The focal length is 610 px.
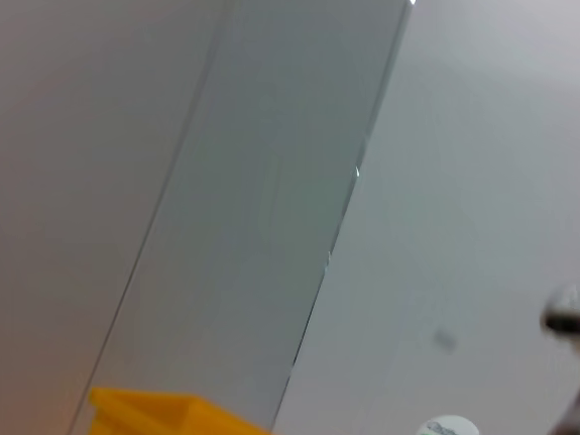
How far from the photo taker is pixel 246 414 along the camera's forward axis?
826 mm

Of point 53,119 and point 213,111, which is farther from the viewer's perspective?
point 213,111

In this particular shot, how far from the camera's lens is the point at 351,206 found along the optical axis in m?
0.950

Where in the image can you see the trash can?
[165, 421]

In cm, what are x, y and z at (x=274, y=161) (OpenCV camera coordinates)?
(-1.9, -6.8, 75.4)

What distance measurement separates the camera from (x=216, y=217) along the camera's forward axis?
0.675 metres

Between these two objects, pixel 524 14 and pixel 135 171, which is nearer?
pixel 135 171

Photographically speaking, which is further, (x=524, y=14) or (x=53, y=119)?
(x=524, y=14)

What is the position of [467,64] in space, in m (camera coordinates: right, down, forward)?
(0.270, -0.234, 0.947)

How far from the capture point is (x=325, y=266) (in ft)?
3.067

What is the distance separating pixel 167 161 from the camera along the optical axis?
59.1cm

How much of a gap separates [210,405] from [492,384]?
0.414 metres

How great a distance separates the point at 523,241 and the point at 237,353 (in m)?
0.413

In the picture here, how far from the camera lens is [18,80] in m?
0.452

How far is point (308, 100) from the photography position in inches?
31.19

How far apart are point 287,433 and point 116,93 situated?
57.2cm

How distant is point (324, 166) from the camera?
2.852 feet

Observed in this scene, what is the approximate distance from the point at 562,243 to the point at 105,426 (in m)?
0.632
